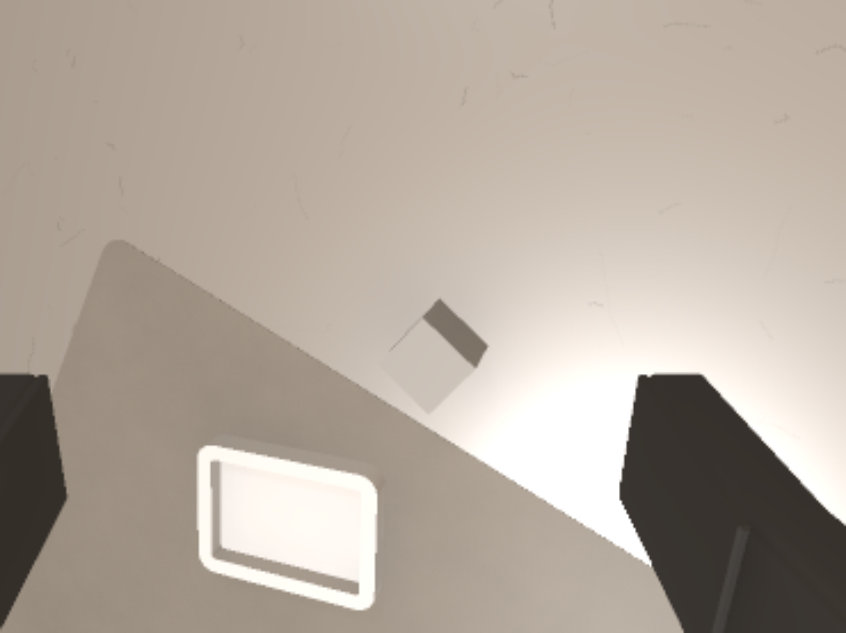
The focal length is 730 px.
> Say how far the tool tip is from the tray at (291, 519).
265 millimetres.
> Determine how far the end effector tips are from the cube.
177 millimetres.
> Where does point (78, 574) sit laterally compared with the fingertips?
Left by 155 millimetres.
> how far ahead along the gripper direction is point (712, 369)
144 millimetres.
> Would moving the gripper 400 millimetres in its pointing direction leave it still before point (78, 574)? Write 1 for yes and 0 for no.
0
> Relative to my gripper, is point (712, 369) on the left or the right?
Right.
